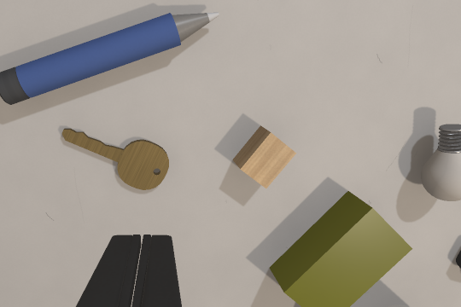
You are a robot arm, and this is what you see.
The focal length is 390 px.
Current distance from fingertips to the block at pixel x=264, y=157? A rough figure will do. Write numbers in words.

Eleven centimetres.

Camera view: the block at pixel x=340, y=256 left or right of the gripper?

Right.

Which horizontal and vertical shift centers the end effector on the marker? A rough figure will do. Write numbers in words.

Three centimetres left, then four centimetres up.

